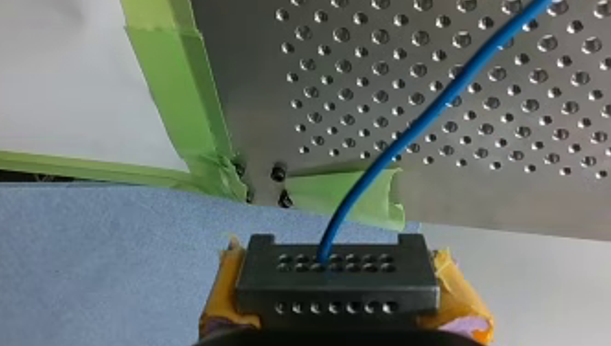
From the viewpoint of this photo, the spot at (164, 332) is 59.2 cm away.
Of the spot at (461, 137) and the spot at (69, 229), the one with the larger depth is the spot at (69, 229).
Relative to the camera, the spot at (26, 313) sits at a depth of 56.4 cm.
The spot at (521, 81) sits 29.7 cm from the camera.
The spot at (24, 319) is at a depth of 56.8 cm.
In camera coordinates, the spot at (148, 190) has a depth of 46.6 cm.
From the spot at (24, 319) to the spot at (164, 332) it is 13.7 cm.
